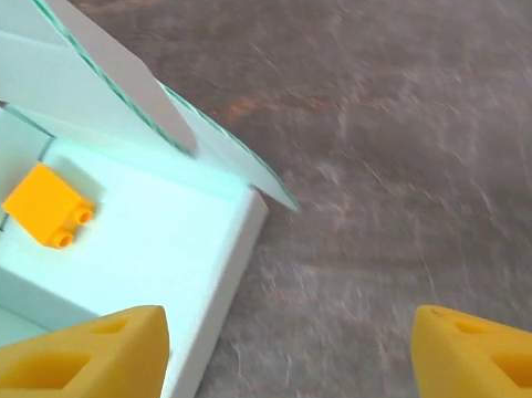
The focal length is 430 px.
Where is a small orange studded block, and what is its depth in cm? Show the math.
Position in the image: (44, 205)
Edges: (20, 184), (75, 230)
Size in pixels = √((75 - 20)² + (230 - 184)²) = 72 px
Actual size ≈ 4.1 cm
Distance = focal length × actual size / size in pixels = 430 × 4.1 / 72 = 24.5 cm
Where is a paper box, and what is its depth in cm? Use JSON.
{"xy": [169, 180], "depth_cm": 24.2}
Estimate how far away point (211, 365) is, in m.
0.209
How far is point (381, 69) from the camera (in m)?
0.248
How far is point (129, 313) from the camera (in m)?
0.085
